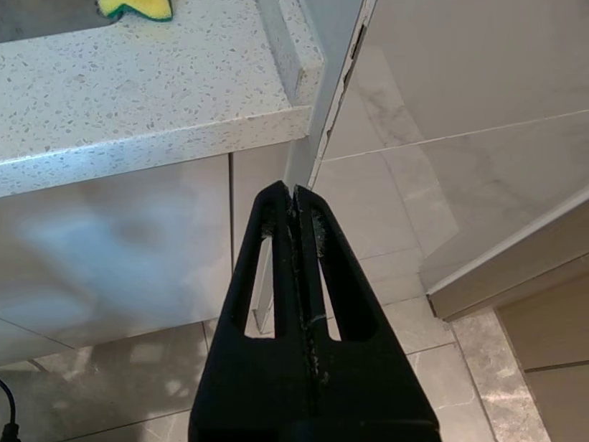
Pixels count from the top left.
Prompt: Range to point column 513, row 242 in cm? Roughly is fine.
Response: about 72 cm

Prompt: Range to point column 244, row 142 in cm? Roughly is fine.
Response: about 31 cm

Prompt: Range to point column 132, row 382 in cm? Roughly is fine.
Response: about 91 cm

